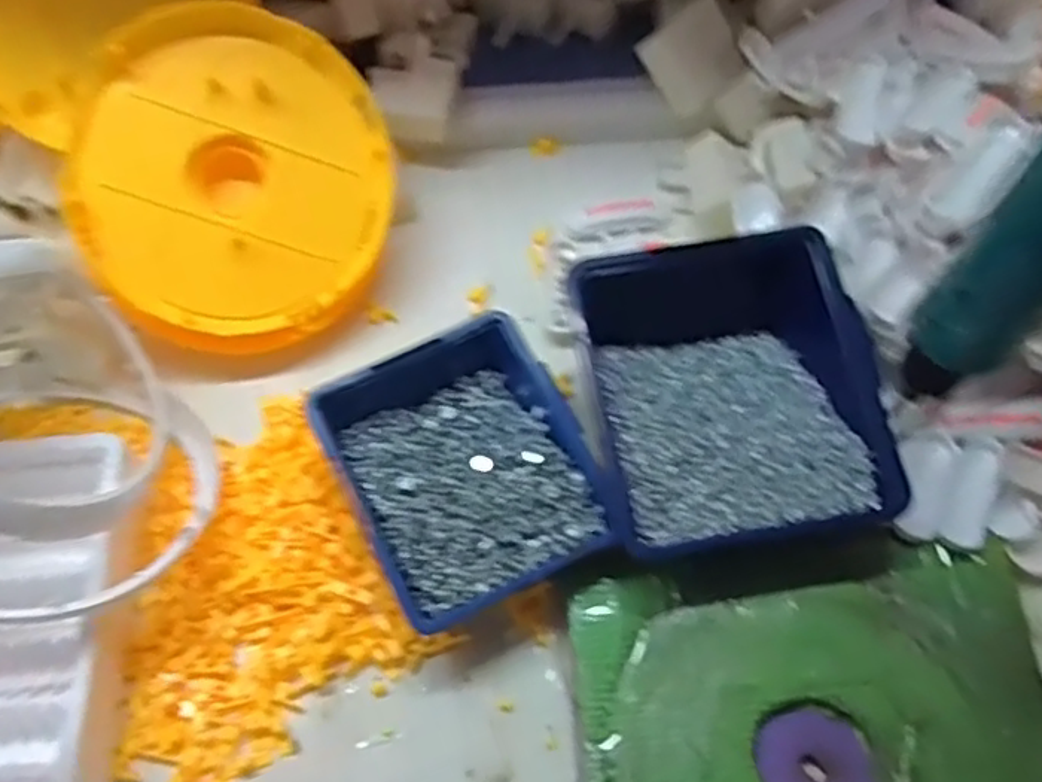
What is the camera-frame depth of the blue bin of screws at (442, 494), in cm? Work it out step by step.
Edge pixels: (411, 348), (528, 589)
Real size parallel to the image plane ≈ 14.0 cm
Size in the image = √((528 - 411)² + (589 - 348)²) = 268 px
Focal length ≈ 840 px
Distance = focal length · real size / size in the image = 840 · 14.0 / 268 = 43.9 cm
